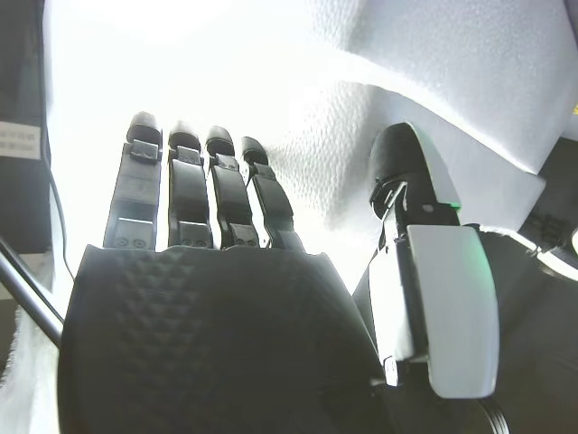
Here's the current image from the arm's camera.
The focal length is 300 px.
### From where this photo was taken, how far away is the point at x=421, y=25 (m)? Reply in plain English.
Relative to the camera, the point at x=421, y=25 sits at a depth of 0.165 meters.

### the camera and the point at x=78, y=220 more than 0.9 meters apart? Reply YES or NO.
NO

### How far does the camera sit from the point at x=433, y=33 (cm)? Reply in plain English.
Seen from the camera, the point at x=433, y=33 lies at a depth of 17.3 centimeters.

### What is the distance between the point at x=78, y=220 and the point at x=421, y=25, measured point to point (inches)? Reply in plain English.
The distance of the point at x=78, y=220 from the point at x=421, y=25 is about 16.5 inches.

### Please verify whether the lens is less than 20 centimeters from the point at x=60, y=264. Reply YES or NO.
NO

